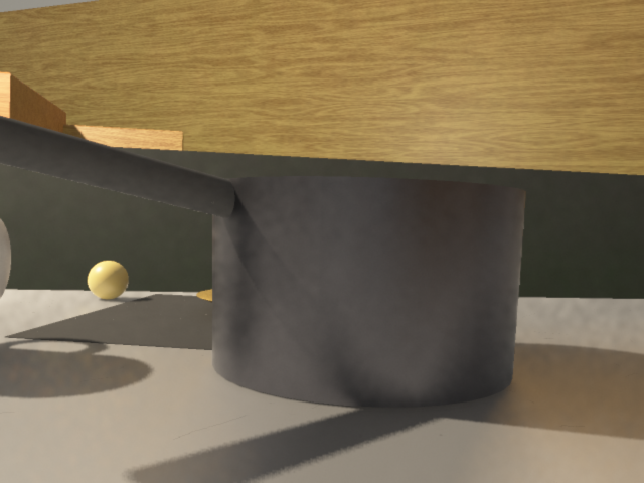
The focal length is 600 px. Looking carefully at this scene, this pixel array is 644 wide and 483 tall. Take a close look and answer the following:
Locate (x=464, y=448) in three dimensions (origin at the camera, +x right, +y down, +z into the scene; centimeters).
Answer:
(6.0, 8.7, 25.1)

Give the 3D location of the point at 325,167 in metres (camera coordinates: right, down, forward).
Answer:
(0.006, -0.134, 1.081)

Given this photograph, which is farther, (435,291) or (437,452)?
(435,291)

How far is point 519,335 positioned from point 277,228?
30.5 centimetres

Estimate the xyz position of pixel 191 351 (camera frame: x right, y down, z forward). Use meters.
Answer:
(-0.091, 0.077, 0.416)

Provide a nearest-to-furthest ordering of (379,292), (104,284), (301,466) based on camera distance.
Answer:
1. (301,466)
2. (379,292)
3. (104,284)

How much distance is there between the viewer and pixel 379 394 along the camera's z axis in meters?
0.301

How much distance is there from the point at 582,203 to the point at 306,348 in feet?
3.324

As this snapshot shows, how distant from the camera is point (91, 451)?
234 mm

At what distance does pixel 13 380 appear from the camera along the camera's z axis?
0.328 m

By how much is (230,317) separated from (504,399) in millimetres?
157

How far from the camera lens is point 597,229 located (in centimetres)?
117.5

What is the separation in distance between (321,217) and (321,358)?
72mm

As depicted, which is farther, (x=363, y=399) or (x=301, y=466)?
(x=363, y=399)

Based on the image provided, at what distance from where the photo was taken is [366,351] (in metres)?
0.300

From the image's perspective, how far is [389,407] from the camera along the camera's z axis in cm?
30.2

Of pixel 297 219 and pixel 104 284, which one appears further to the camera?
pixel 104 284

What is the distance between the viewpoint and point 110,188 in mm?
304

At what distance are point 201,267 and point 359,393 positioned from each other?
2.577ft

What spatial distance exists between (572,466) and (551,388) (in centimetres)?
12.1

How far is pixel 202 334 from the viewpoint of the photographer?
475mm

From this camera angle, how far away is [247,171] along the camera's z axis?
3.472ft

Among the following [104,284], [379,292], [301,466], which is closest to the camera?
[301,466]
